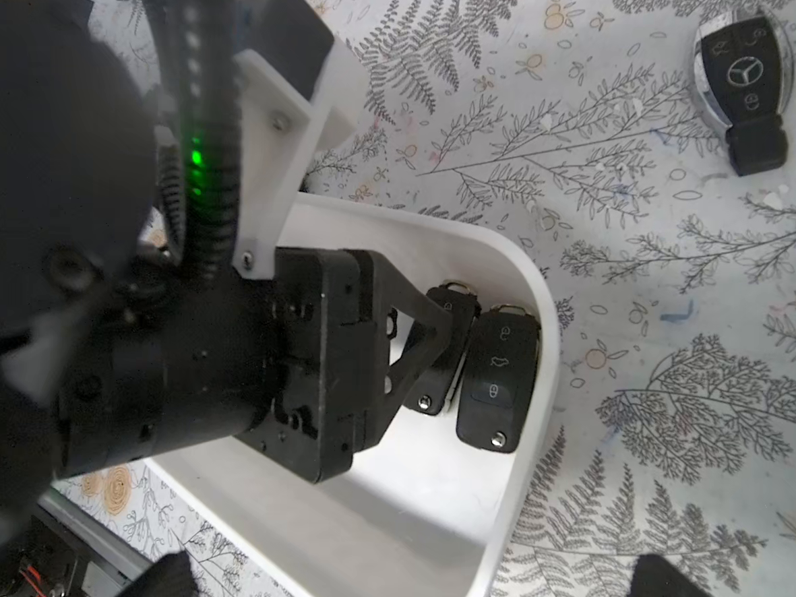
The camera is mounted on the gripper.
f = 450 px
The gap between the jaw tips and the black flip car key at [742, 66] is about 24cm.
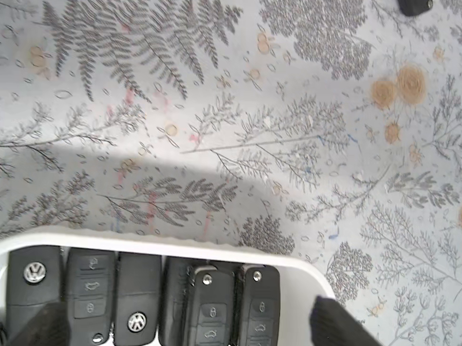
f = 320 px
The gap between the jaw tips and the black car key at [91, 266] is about 14cm.
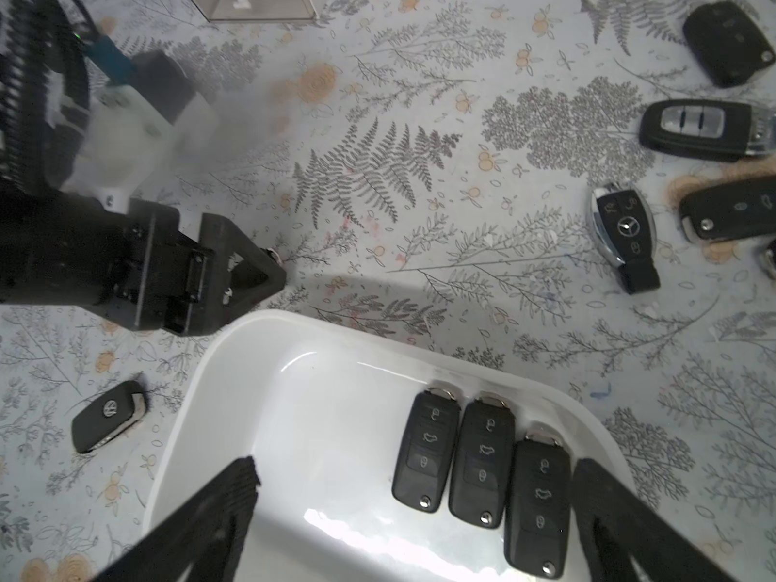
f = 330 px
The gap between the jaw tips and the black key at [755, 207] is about 26cm.
